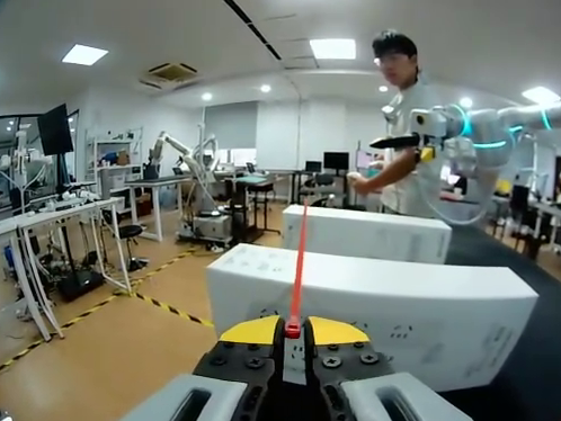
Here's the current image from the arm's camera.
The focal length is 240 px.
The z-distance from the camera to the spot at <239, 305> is 17cm.
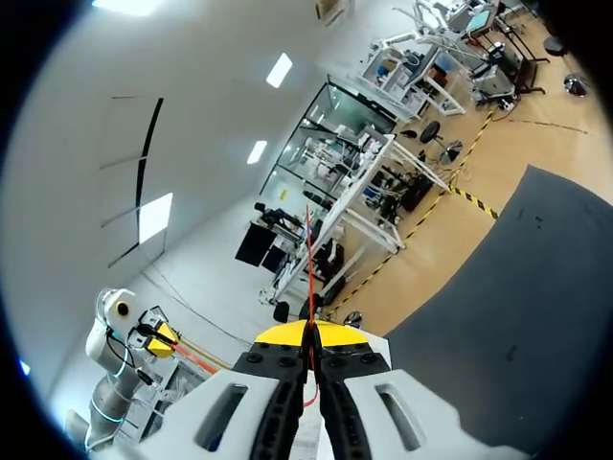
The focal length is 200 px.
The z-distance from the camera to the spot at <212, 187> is 337cm.
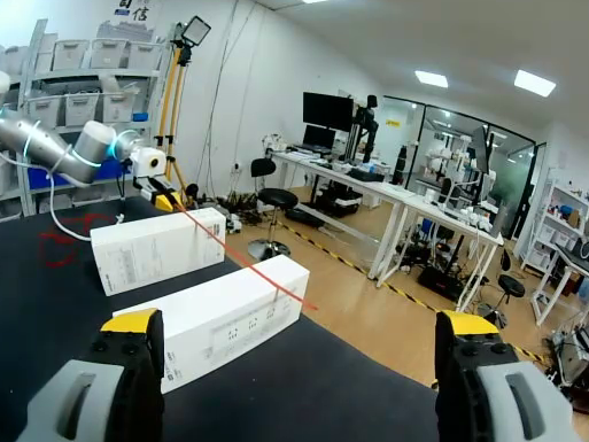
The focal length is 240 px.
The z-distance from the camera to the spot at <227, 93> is 248cm.
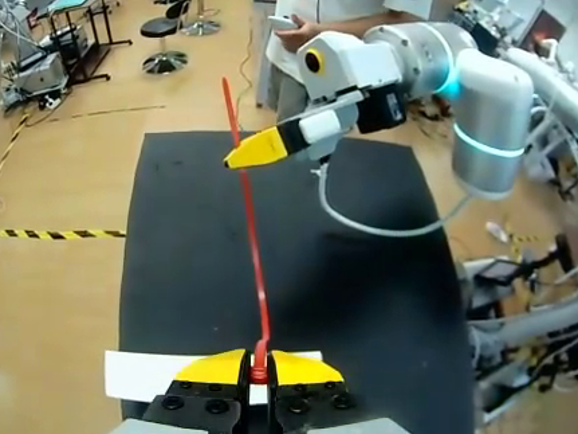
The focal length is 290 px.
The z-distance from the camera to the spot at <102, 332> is 98cm.
